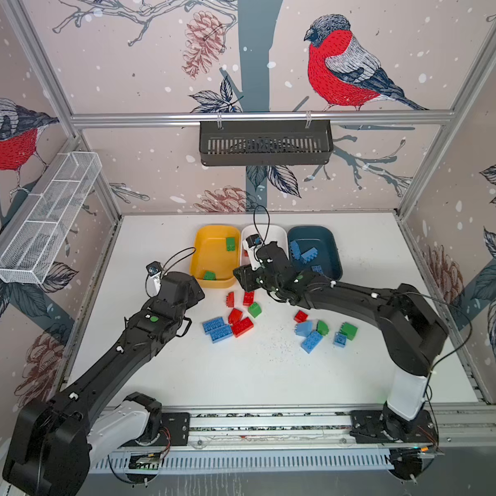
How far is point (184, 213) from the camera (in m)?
1.273
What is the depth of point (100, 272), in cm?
111.5
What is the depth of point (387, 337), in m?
0.494
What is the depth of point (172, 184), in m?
1.176
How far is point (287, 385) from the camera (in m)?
0.836
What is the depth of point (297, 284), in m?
0.683
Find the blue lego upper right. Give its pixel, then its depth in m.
(296, 250), 1.072 m
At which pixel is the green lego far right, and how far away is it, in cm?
(345, 327), 89.5 cm
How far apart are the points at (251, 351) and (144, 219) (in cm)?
70.0
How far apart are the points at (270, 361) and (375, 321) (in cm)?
42.1
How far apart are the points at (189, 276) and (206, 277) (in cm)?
32.3
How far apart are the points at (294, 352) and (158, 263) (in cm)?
46.5
